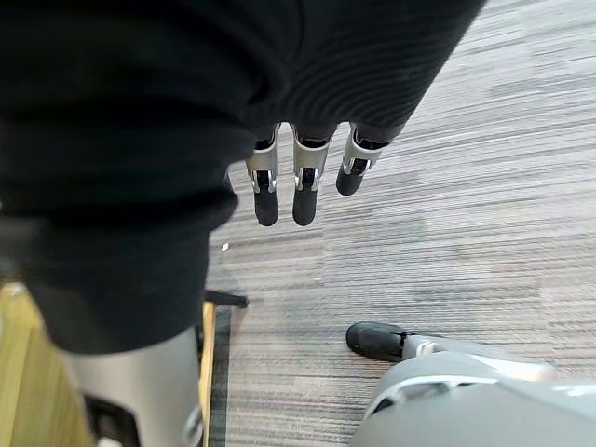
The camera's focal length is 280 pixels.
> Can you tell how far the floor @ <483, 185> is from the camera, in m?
Looks like 0.531 m.
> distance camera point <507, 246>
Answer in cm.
About 49.2 cm.
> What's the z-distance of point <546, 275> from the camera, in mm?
Depth: 462 mm.
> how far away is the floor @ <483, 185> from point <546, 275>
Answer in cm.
Estimated: 18.4 cm.
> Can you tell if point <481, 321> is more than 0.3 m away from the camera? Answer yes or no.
Yes.
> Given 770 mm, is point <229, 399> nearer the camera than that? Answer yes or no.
Yes.
